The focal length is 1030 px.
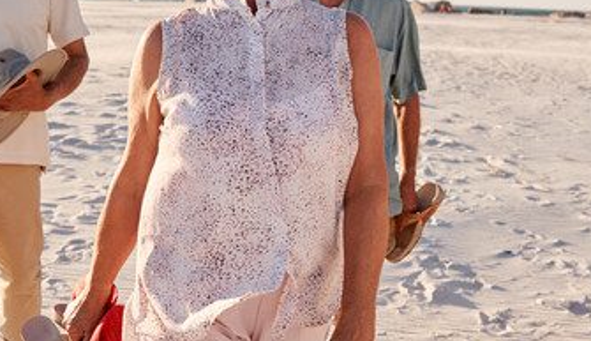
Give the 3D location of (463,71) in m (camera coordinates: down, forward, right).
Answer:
(-2.11, 22.02, 3.56)

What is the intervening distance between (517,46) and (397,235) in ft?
93.7

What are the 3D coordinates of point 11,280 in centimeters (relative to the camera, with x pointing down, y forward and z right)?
(45, 417, -116)

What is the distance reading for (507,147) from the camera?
12291 mm

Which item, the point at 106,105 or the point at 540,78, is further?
the point at 540,78

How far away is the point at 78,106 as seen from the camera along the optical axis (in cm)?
1387

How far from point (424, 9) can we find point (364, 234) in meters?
71.9

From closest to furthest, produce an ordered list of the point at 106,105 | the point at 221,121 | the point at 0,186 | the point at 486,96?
the point at 221,121
the point at 0,186
the point at 106,105
the point at 486,96

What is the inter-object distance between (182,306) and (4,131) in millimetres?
1724

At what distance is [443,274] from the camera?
6.95 m

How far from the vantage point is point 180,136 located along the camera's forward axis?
240 centimetres

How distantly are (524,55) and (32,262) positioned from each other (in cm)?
2472

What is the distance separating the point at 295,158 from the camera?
237 cm

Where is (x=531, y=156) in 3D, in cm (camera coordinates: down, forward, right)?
(-16, 1176, 266)

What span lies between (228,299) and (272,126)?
408 mm

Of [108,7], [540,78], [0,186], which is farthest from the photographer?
[108,7]

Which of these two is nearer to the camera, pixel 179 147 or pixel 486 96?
pixel 179 147

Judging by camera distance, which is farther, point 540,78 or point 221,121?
point 540,78

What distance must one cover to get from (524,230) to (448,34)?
3103cm

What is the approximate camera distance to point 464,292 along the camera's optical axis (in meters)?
6.61

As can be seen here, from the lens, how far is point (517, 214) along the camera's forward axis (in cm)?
879

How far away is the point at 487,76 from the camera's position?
20972 mm

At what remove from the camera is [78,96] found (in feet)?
49.5
